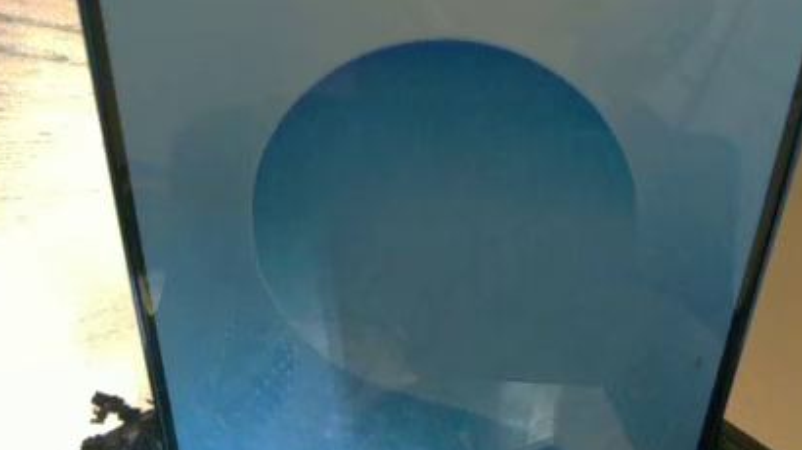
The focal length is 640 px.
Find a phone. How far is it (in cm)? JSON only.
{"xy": [454, 77], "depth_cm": 6.9}
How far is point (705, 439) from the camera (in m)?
0.089
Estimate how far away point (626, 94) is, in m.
0.071
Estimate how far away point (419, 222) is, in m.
0.075
